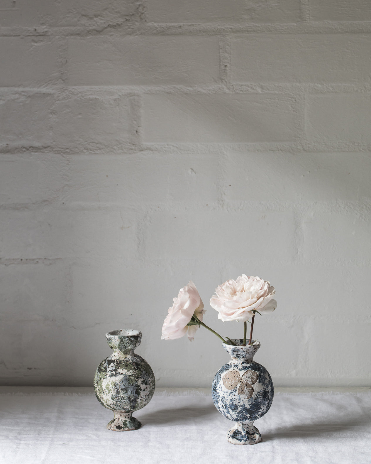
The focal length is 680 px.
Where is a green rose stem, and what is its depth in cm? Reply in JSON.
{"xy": [212, 331], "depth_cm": 92.0}
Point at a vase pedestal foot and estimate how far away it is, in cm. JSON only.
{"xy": [244, 434], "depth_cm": 92.9}
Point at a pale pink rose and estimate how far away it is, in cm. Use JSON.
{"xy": [243, 298], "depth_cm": 88.9}
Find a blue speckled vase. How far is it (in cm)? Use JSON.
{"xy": [243, 392], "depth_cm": 89.7}
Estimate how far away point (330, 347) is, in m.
1.137
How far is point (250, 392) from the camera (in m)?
0.897
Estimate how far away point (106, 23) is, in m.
1.108
